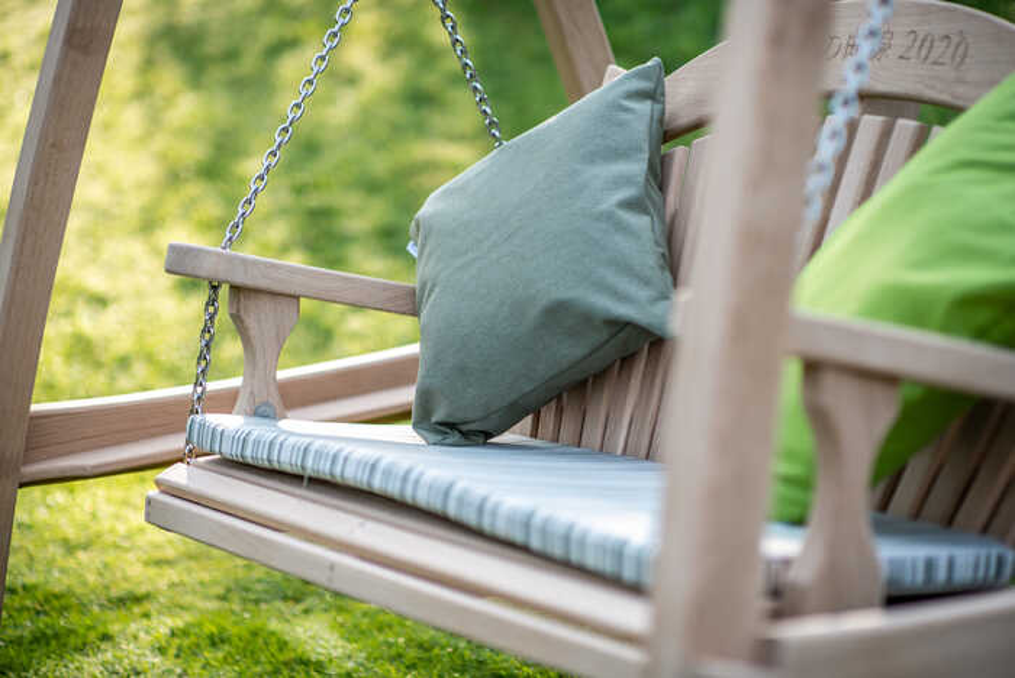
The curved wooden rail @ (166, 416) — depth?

2.51 m

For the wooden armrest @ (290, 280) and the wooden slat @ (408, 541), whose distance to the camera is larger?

the wooden armrest

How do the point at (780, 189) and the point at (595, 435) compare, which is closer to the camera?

the point at (780, 189)

